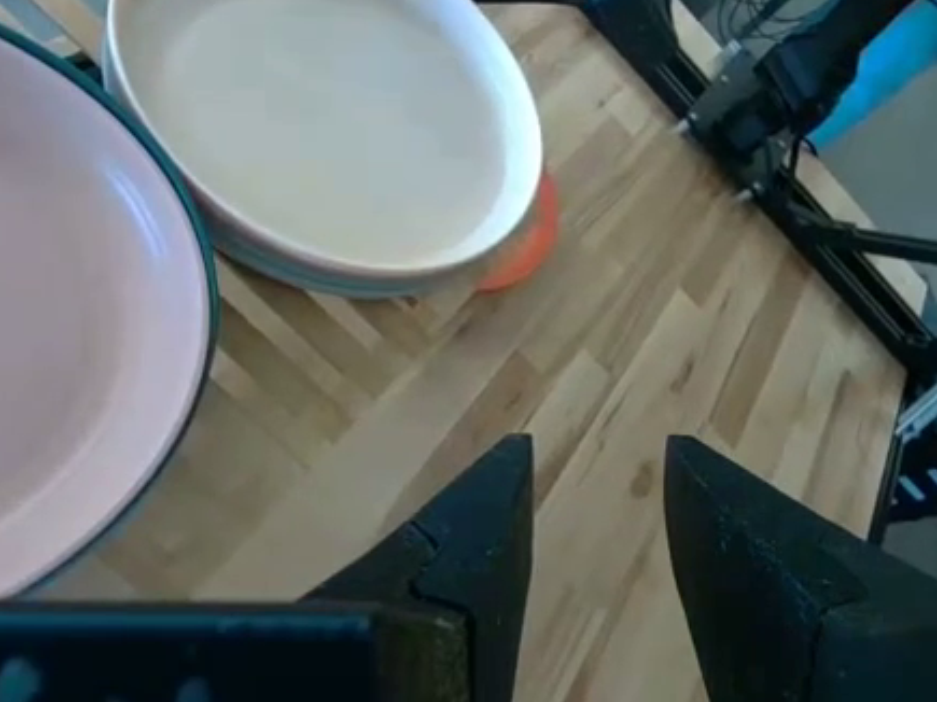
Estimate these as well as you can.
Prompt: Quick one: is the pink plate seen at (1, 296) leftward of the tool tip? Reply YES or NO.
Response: YES

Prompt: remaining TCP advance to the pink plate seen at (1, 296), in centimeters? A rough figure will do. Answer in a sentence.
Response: The along-axis distance from the fingertips to the pink plate seen at (1, 296) works out to 12 centimeters.

